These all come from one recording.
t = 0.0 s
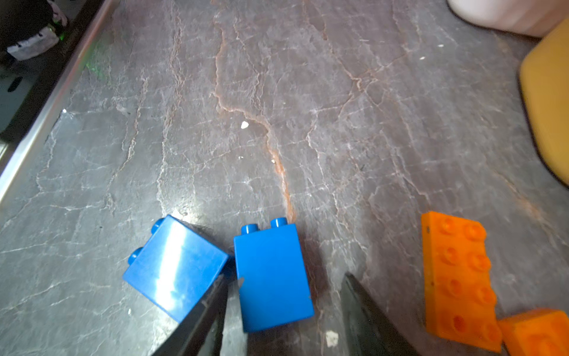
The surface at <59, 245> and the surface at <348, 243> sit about 7 inches from each other.
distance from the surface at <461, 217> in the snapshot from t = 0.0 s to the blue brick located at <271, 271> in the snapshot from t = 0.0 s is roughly 5 inches
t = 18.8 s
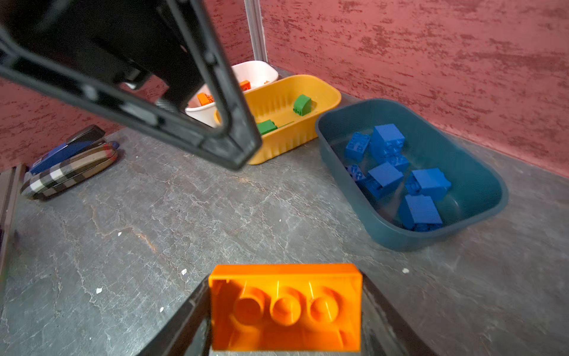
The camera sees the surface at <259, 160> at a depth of 15 inches.
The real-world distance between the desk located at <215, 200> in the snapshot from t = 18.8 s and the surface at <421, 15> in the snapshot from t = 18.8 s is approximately 19 inches.
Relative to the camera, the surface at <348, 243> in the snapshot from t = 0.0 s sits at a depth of 5 inches.
